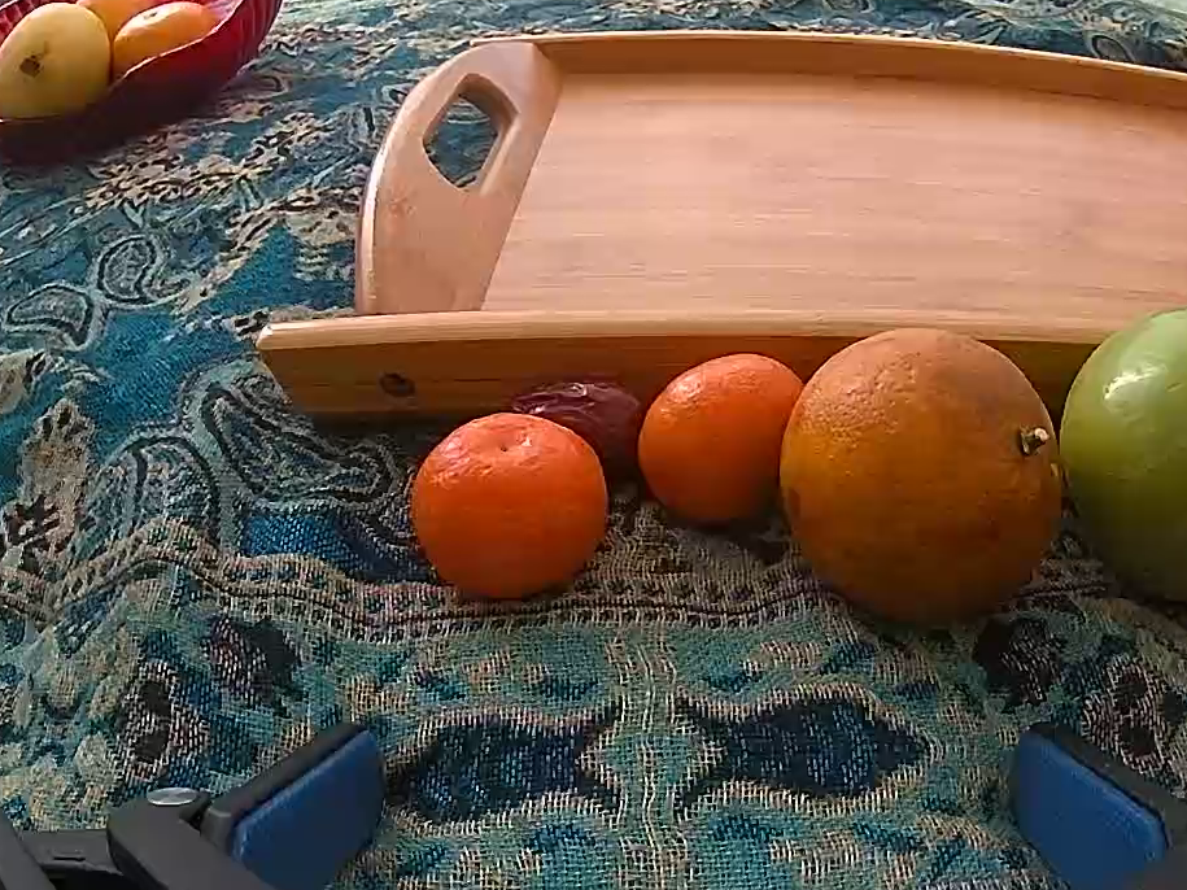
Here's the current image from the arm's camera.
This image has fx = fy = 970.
Quick check: is the small orange at pixel x=510, y=498 too wide for fingers that open to 70 millimeters?
no
i want the wooden tray at pixel x=676, y=199 where the small orange at pixel x=510, y=498 is. how far left/right, up/down and forward/back in camera terms? Measure in mm.
left: 24 millimeters / down: 94 millimeters / back: 129 millimeters
